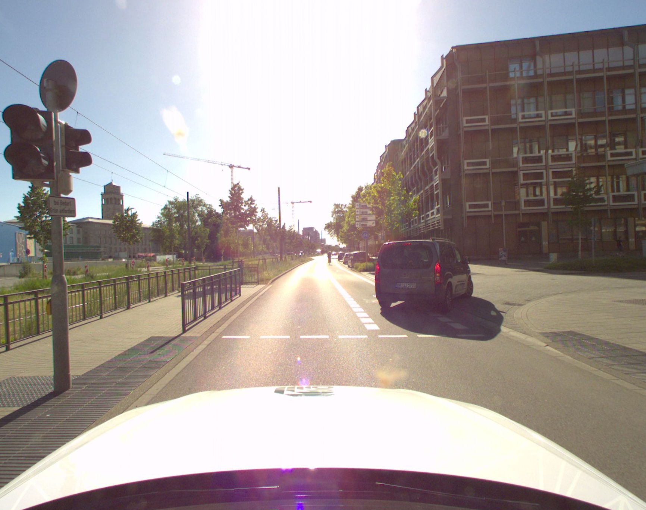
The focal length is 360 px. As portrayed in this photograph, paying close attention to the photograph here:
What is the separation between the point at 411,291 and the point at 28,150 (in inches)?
303

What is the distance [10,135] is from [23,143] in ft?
0.42

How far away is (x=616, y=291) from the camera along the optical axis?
11.6 metres

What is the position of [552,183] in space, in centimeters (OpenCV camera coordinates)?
(2094, -656, 3476)

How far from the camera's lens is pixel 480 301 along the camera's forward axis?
412 inches

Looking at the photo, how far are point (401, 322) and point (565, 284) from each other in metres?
9.32

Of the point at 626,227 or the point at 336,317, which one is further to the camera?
the point at 626,227

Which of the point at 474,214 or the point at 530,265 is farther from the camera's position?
the point at 474,214

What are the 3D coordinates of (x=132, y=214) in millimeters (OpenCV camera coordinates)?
(-15884, -3305, 28829)

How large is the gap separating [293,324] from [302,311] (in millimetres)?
1534

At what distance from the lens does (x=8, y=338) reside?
664cm

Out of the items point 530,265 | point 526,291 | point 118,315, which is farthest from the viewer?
point 530,265

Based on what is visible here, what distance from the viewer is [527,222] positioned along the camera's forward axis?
119ft

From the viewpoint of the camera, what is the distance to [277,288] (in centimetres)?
1473

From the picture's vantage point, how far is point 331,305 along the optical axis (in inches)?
397

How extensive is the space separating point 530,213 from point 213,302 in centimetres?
3550

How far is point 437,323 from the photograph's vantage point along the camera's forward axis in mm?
7658

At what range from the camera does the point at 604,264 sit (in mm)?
20577

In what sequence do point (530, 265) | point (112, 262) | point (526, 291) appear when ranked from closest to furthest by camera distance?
point (526, 291) → point (530, 265) → point (112, 262)

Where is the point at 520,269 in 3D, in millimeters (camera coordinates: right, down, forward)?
(11702, 853, 22586)

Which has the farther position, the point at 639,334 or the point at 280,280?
the point at 280,280

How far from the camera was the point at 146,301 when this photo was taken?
1168 cm

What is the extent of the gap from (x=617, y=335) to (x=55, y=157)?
839 centimetres
